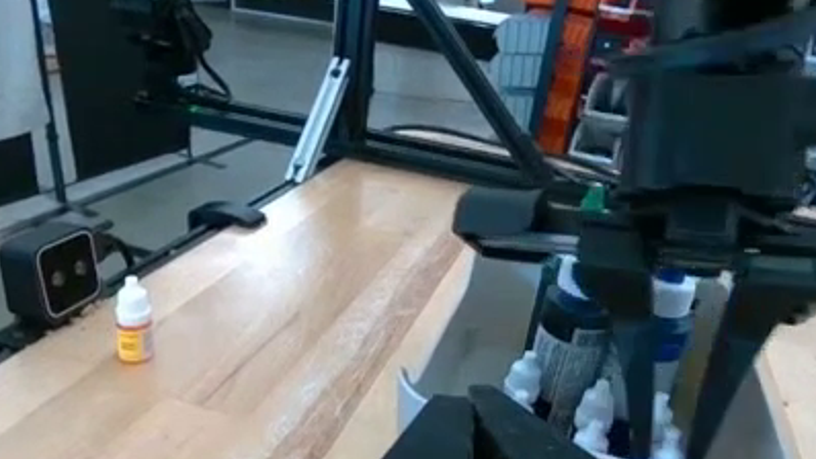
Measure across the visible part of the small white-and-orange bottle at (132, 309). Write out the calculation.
Real size: about 4.6 cm
Opposite edges: (131, 277), (136, 361)
Apparent size = sqrt((136 - 131)^2 + (361 - 277)^2) = 84 px
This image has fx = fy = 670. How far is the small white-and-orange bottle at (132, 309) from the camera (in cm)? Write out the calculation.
Depth = focal length * real size / apparent size = 670 * 4.6 / 84 = 36.7 cm
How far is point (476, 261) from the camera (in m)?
0.380
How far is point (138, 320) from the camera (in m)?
0.353
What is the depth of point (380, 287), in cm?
48.1
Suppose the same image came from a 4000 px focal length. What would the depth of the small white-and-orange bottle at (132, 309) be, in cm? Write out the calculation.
Depth = focal length * real size / apparent size = 4000 * 4.6 / 84 = 219.0 cm
